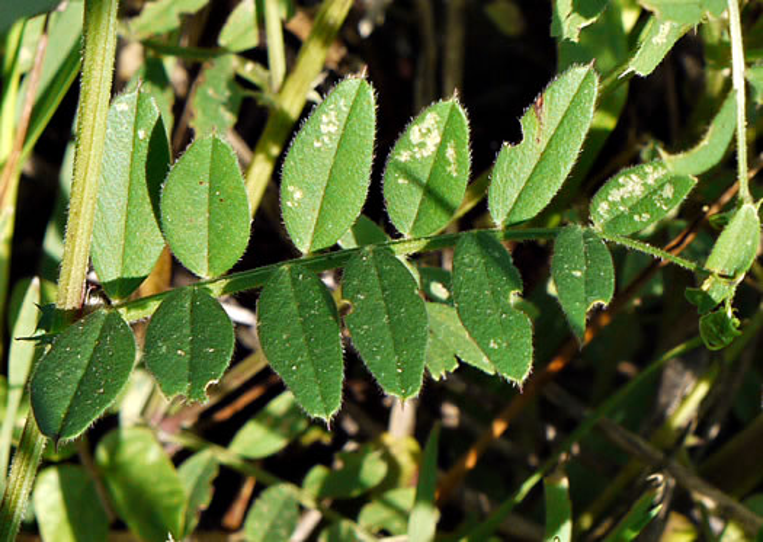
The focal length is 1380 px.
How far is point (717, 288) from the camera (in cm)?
15.0
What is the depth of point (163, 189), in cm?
14.9
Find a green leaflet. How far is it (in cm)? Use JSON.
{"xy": [130, 193], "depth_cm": 15.4}
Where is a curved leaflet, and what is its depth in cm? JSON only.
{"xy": [329, 167], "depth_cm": 15.3}
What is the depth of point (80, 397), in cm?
14.0
